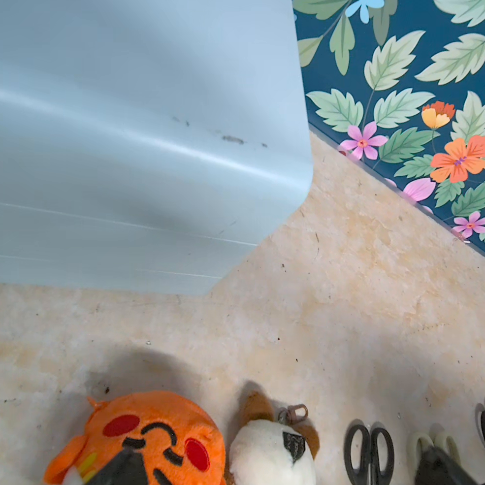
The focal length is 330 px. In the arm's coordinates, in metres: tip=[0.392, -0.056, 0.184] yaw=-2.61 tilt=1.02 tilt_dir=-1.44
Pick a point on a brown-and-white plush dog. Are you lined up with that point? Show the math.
Brown-and-white plush dog: pixel (271, 470)
Going straight down, the gripper lands at: (178, 454)
Offset right in the image ≈ 0.069 m
Offset up in the image ≈ -0.011 m
Image right, in the arm's axes = (cos(yaw), sin(yaw)) = (cos(-2.61), sin(-2.61)) = (-0.862, -0.507)
Image up, in the arm's axes = (-sin(yaw), cos(yaw)) = (0.507, -0.862)
Move = offset right × image right + offset up × image up = 0.069 × (-0.862, -0.507) + (-0.011) × (0.507, -0.862) = (-0.065, -0.026) m
Goal = tip + move = (0.392, -0.056) + (-0.065, -0.026) = (0.327, -0.082) m
Distance to move = √((-0.065)² + (-0.026)²) = 0.070 m
Lined up (within 0.02 m)? 0.070 ≥ 0.02, so no
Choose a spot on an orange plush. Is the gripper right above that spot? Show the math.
Orange plush: pixel (156, 423)
Going straight down, the gripper lands at: (178, 454)
Offset right in the image ≈ -0.013 m
Offset up in the image ≈ 0.015 m
Image right, in the arm's axes = (cos(yaw), sin(yaw)) = (cos(-2.61), sin(-2.61)) = (-0.862, -0.507)
Image up, in the arm's axes = (-sin(yaw), cos(yaw)) = (0.507, -0.862)
Move = offset right × image right + offset up × image up = -0.013 × (-0.862, -0.507) + 0.015 × (0.507, -0.862) = (0.019, -0.006) m
Goal = tip + move = (0.392, -0.056) + (0.019, -0.006) = (0.411, -0.062) m
Distance to move = √(0.019² + (-0.006)²) = 0.01992 m
Lined up (within 0.02 m)? 0.01992 < 0.02, so yes
